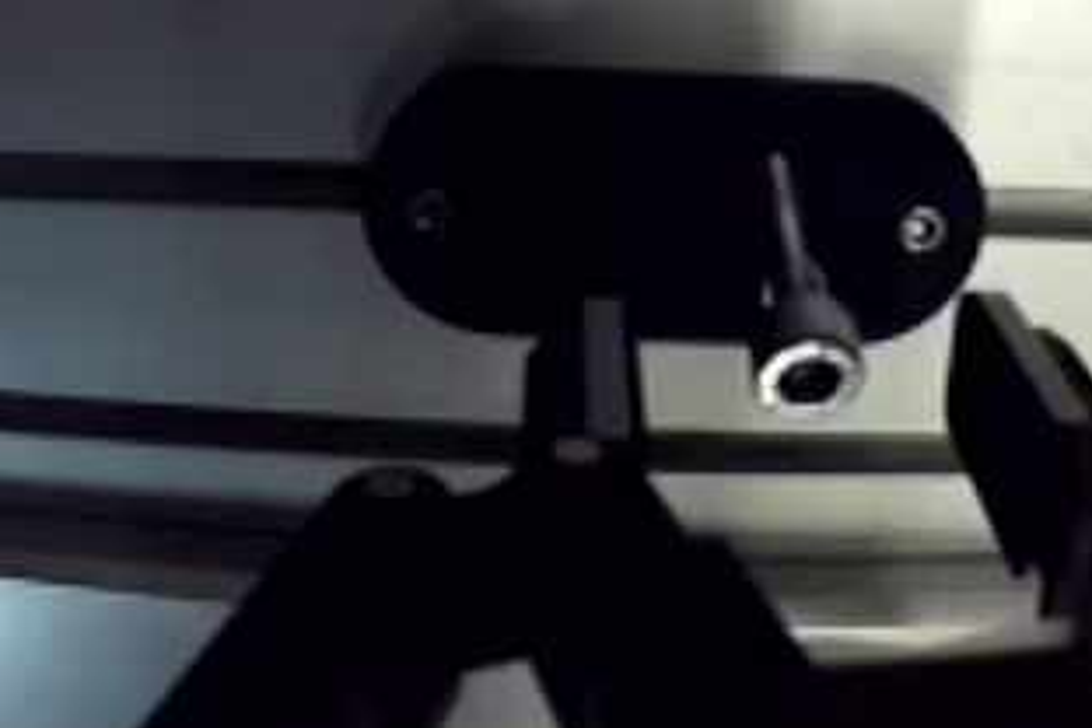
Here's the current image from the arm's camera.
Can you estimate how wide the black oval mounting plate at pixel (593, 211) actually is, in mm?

about 44 millimetres

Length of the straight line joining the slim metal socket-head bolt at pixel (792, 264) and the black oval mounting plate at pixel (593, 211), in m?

about 0.04 metres

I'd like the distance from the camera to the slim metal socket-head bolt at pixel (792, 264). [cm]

about 20 centimetres

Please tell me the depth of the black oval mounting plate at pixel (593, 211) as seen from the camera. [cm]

about 22 centimetres

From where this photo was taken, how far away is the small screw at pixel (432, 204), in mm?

about 218 millimetres

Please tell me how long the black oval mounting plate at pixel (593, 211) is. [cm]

about 10 centimetres

